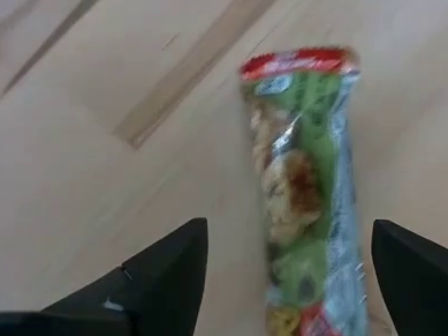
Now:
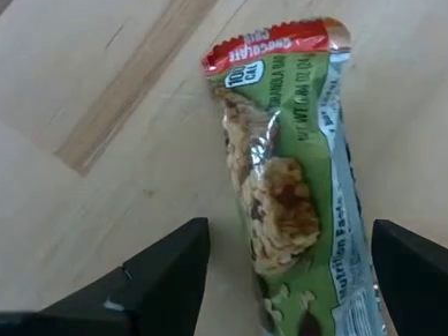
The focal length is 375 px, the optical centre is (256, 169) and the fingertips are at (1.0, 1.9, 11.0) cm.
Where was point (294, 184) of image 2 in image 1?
[306, 172]
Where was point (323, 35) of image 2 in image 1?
[339, 59]
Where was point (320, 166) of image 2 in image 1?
[328, 160]
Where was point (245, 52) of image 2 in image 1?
[276, 66]
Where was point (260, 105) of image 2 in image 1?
[285, 109]
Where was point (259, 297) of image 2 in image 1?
[268, 260]
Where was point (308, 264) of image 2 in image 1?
[310, 237]
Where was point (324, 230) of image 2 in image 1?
[325, 210]
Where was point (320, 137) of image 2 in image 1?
[331, 137]
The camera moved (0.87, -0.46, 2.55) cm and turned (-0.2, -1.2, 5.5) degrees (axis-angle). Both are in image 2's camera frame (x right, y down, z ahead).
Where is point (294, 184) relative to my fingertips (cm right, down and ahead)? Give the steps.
In image 1: (306, 172)
Lens distortion: small
With the camera's turn undone = (306, 172) rotated by (0.2, 1.2, -5.5) degrees = (314, 166)
Parallax in x = 314 − 294 = 20 px
Pixels from centre = 314 − 256 = 58 px
Depth = (focal length × move right − pixels from centre × move ahead) / parallax = (375 × 0.87 − 58 × 2.55) / 20 = (326.25 − 147.9) / 20 = 178.35 / 20 = 8.9 cm
Right of the camera = (x − centre x) × depth / focal length = (294 − 256) × 8.9 / 375 = 0.9 cm
Down from the camera = (y − centre y) × depth / focal length = (184 − 169) × 8.9 / 375 = 0.4 cm
From the fingertips = (right, down, depth) − fingertips = (0.9, 0.4, 8.9) − (1.0, 1.9, 11.0) = (-0.1, -1.5, -2.1) cm
Between the fingers? no
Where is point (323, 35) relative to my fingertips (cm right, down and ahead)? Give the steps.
In image 1: (339, 59)
Lens distortion: small
With the camera's turn undone = (339, 59) rotated by (0.2, 1.2, -5.5) degrees = (336, 49)
Parallax in y = 49 − 35 = 14 px
Pixels from centre = 49 − 169 = -120 px
Depth = (focal length × move down − pixels from centre × move ahead) / parallax = (375 × (-0.46) − (-120) × 2.55) / 14 = (-172.5 − (-306)) / 14 = 133.5 / 14 = 9.5 cm
Right of the camera = (x − centre x) × depth / focal length = (323 − 256) × 9.5 / 375 = 1.7 cm
Down from the camera = (y − centre y) × depth / focal length = (35 − 169) × 9.5 / 375 = -3.4 cm
From the fingertips = (right, down, depth) − fingertips = (1.7, -3.4, 9.5) − (1.0, 1.9, 11.0) = (0.7, -5.3, -1.5) cm
Between the fingers? no
